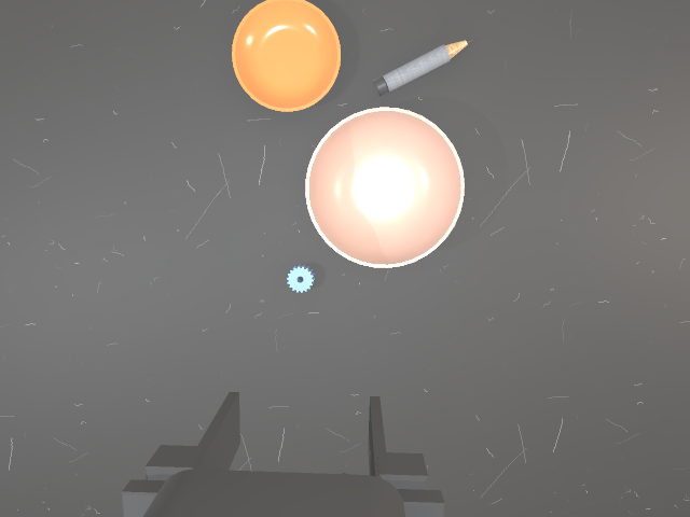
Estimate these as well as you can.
> does the gear at column 297, row 281 sit further than 20 centimetres away from the lens
Yes or no?
yes
> How far does the marker at column 417, row 67 lie from the point of view of this shot, in cm?
41.2 centimetres
> In the actual world, the gear at column 297, row 281 is how far from the bowl at column 385, row 187, in cm?
12.8 centimetres
> Can you tell how far the bowl at column 385, row 187 is from the camera, in cm?
43.9 centimetres
> Find out if the spot at column 77, row 64 is farther than 20 centimetres from the camera
Yes or no?
yes
> The spot at column 398, row 210: less than 56 centimetres from camera? Yes or no?
yes
